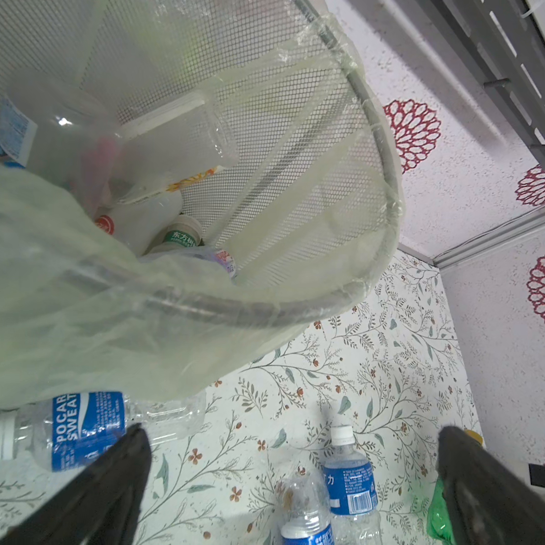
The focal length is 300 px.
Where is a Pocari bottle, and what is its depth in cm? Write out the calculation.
Position in the image: (349, 479)
Opposite edges: (328, 490), (374, 482)
Size in pixels = √((374 - 328)² + (490 - 482)²) = 47 px
True size ≈ 5.6 cm
Distance from the camera = focal length × true size / size in pixels = 300 × 5.6 / 47 = 35.7 cm
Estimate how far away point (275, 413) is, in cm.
39.4
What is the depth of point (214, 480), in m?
0.325
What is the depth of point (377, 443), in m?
0.478
